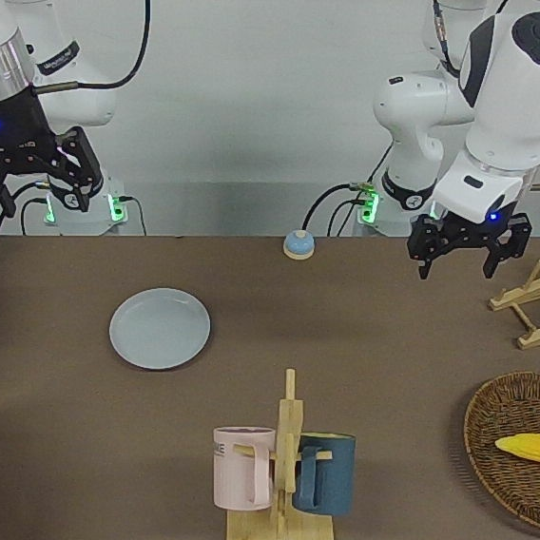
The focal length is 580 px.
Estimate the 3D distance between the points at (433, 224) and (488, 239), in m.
0.072
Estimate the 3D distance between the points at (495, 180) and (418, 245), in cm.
14.5
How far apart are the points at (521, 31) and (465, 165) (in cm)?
14.3
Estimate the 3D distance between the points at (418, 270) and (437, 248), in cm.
4.8
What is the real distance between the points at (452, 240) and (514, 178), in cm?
13.4
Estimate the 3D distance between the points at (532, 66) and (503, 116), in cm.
5.4
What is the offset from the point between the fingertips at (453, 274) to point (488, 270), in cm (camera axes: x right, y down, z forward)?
4.3, -0.4, -1.5
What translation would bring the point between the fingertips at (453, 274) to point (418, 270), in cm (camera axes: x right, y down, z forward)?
-5.6, -0.3, -1.8
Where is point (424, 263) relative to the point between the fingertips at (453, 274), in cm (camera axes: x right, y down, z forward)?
-5.1, -1.1, -2.8
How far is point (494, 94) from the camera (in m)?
0.591
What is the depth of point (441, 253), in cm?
77.7
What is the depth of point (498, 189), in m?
0.643
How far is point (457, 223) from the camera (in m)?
0.732
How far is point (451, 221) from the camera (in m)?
0.740
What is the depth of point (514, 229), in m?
0.762
